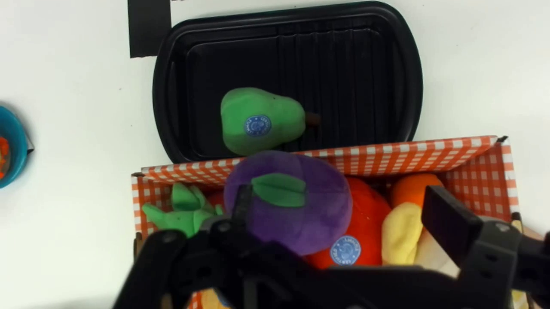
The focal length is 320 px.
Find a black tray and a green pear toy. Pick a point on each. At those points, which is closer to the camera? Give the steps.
Black tray: at (343, 81), depth ≈ 31.8 cm
Green pear toy: at (279, 120), depth ≈ 27.6 cm
Depths: 27.6 < 31.8
Closer: green pear toy
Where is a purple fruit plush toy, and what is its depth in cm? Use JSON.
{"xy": [297, 218], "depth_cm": 16.9}
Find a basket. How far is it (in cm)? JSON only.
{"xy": [451, 154], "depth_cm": 21.2}
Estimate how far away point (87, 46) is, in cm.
35.6
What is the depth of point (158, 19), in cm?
34.5
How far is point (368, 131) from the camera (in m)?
0.315
